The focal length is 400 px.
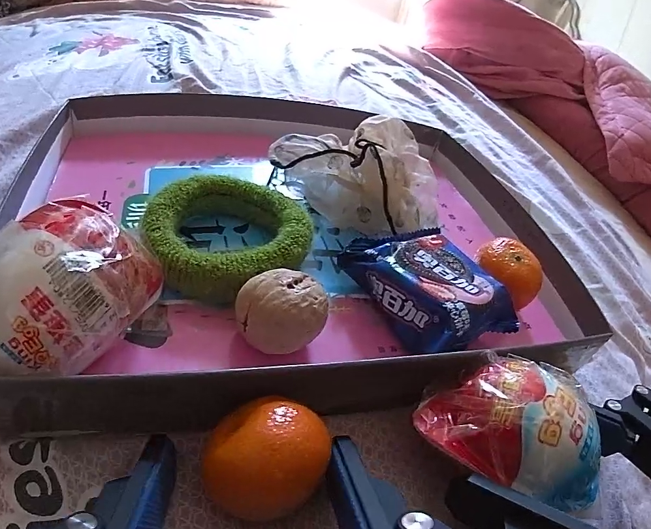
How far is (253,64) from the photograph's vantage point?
16.72 inches

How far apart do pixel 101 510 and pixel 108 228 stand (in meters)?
0.081

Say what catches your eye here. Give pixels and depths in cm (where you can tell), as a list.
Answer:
- red wrapped egg toy (59, 298): 9.1 cm
- pink quilt (619, 109)
- blue cookie pack (429, 298): 15.5 cm
- walnut (279, 311): 13.3 cm
- white bag (364, 180): 20.5 cm
- shallow grey box (143, 396): 9.9 cm

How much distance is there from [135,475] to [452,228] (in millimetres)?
237

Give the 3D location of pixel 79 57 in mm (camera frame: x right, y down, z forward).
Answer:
(-256, -251, 352)

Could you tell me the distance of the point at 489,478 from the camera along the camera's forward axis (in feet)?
0.335

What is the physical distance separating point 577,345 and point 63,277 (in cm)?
21.3

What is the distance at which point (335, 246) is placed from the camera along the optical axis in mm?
208

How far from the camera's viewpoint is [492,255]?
0.200 m

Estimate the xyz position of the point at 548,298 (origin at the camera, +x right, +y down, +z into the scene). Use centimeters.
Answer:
(14.3, 1.5, 22.9)

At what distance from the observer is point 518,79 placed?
2.294ft

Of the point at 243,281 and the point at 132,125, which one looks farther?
the point at 132,125

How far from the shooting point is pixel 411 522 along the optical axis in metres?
0.071

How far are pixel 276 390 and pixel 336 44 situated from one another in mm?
629

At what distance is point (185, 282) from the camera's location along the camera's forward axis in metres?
0.149

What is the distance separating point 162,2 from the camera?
25.18 inches

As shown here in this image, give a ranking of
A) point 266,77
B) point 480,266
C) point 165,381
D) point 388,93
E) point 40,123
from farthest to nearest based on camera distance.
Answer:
point 388,93 > point 266,77 > point 40,123 > point 480,266 > point 165,381

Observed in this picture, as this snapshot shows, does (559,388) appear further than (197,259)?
No
